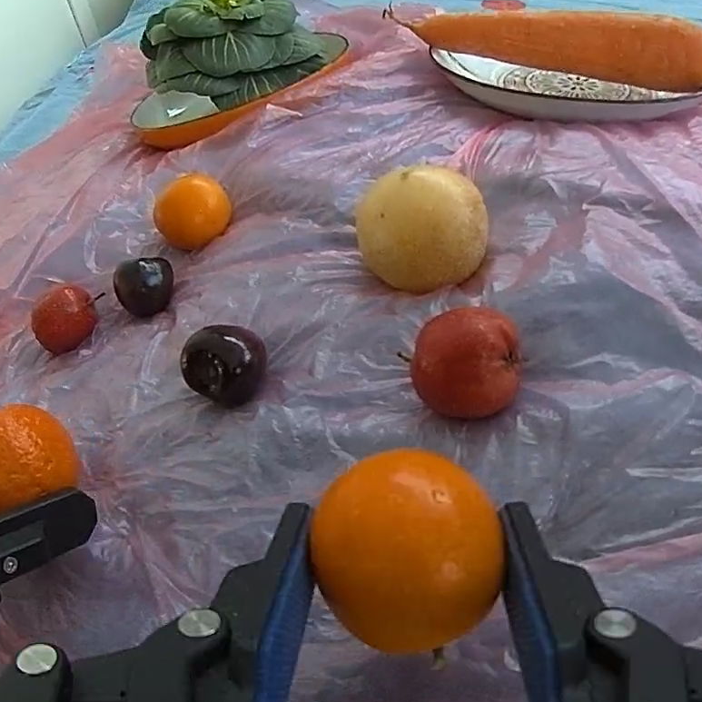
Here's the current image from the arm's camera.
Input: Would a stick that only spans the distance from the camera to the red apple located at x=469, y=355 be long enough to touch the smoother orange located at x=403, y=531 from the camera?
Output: yes
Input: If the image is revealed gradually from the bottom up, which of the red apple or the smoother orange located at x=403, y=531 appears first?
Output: the smoother orange
